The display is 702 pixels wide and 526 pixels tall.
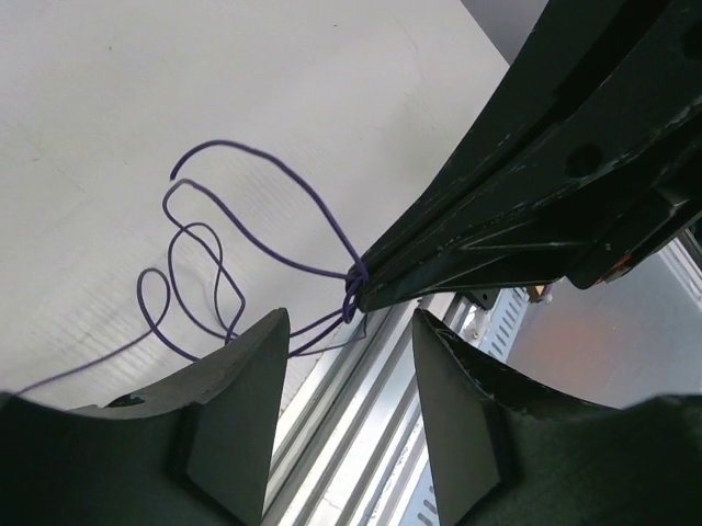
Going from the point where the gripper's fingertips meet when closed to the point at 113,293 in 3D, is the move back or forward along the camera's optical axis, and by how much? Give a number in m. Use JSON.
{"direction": "forward", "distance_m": 0.112}

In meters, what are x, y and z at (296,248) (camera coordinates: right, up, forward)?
(-0.045, 0.017, 0.338)

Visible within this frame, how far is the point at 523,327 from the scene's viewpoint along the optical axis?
464 mm

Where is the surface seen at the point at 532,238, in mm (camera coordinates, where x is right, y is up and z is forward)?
(60, 11, 143)

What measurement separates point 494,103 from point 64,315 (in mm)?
250

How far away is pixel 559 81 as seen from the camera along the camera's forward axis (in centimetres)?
11.7

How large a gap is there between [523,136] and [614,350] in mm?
532

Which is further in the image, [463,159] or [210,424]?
[463,159]

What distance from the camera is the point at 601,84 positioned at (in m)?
0.109

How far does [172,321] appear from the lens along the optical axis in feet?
0.904

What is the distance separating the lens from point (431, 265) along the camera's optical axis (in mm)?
141

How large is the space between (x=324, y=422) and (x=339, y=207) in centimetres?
17.4

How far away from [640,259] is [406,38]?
1.356 feet

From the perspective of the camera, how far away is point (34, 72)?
267mm

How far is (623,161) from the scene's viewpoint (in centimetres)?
10.9

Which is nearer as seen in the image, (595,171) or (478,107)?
(595,171)

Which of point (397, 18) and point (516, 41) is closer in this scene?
point (397, 18)

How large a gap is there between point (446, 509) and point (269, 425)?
0.049 meters

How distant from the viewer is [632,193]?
127 mm

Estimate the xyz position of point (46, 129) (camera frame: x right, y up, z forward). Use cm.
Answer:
(-19.0, 8.6, 26.3)

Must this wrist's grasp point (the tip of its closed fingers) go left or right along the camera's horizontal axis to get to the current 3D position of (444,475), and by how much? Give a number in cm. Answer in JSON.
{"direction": "right", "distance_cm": 2.2}

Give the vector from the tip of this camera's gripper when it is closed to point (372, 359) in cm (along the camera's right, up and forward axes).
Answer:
(1.7, -5.7, 20.4)

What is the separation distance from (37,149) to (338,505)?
12.01 inches

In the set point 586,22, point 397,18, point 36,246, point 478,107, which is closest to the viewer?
point 586,22

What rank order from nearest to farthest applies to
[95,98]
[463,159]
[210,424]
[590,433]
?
[590,433], [210,424], [463,159], [95,98]

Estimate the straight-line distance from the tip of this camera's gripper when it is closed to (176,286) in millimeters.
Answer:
176

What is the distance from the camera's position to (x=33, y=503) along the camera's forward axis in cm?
3.8
